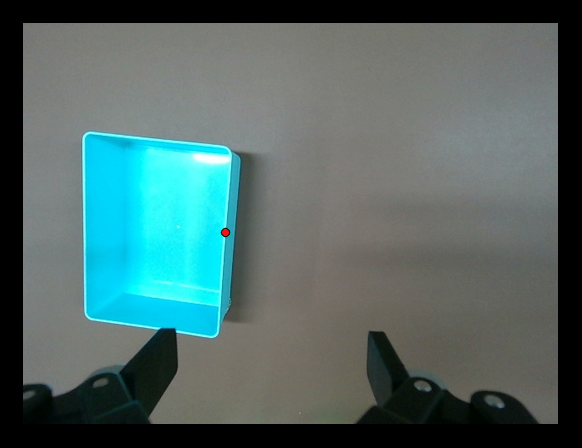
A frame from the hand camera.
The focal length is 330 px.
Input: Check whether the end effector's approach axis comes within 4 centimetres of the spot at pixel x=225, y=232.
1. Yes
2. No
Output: 2. No
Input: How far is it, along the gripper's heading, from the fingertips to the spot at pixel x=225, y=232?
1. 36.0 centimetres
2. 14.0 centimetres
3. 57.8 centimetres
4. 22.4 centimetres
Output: 1. 36.0 centimetres
